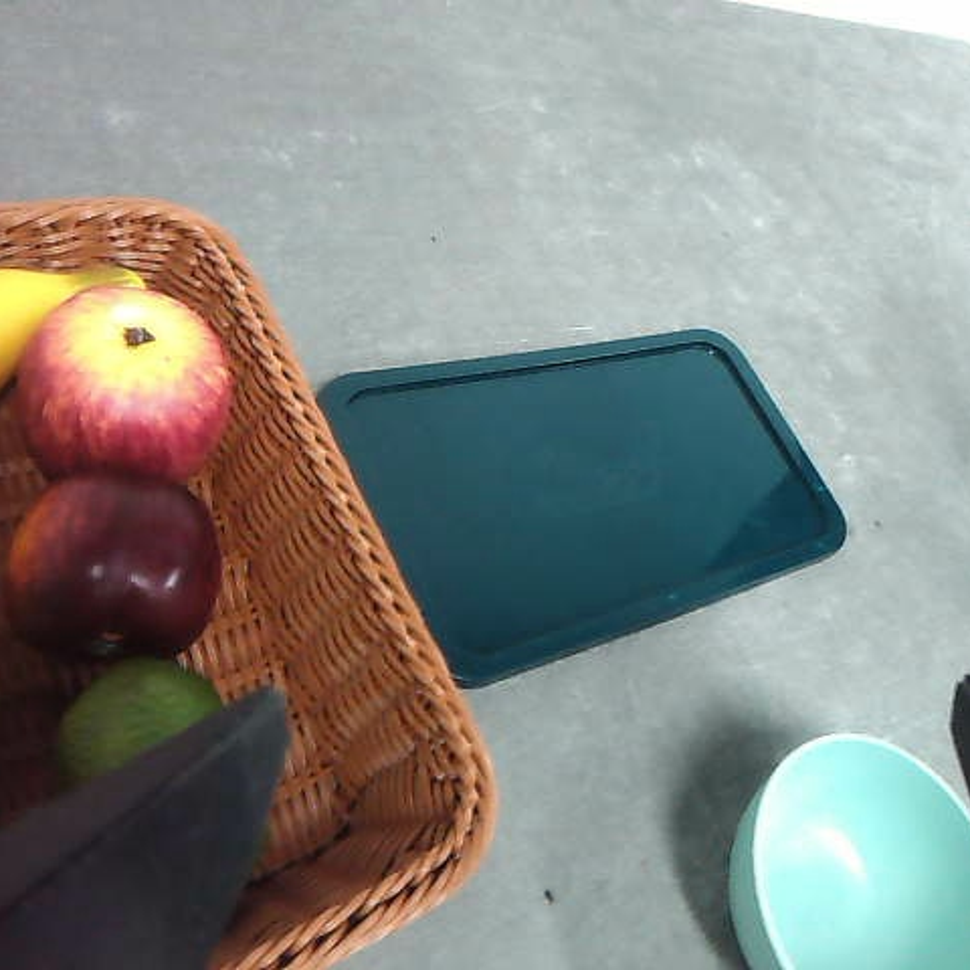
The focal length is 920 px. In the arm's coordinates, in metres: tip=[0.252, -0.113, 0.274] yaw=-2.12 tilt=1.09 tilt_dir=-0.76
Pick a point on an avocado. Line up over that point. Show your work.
Avocado: pixel (134, 712)
Where the gripper would land: below the picture
Offset right in the picture ≈ -0.084 m
Offset up in the picture ≈ 0.069 m
Picture right, in the arm's axes = (cos(yaw), sin(yaw)) = (cos(-2.12), sin(-2.12)) = (-0.522, -0.853)
Picture up, in the arm's axes = (-sin(yaw), cos(yaw)) = (0.853, -0.522)
Move = offset right * picture right + offset up * picture up = -0.084 * (-0.522, -0.853) + 0.069 * (0.853, -0.522) = (0.103, 0.036) m
Goal = tip + move = (0.252, -0.113) + (0.103, 0.036) = (0.355, -0.077) m
Length of the move = sqrt(0.103^2 + 0.036^2) = 0.109 m
Lined up before the move (within 0.02 m)? 0.109 >= 0.02, so no
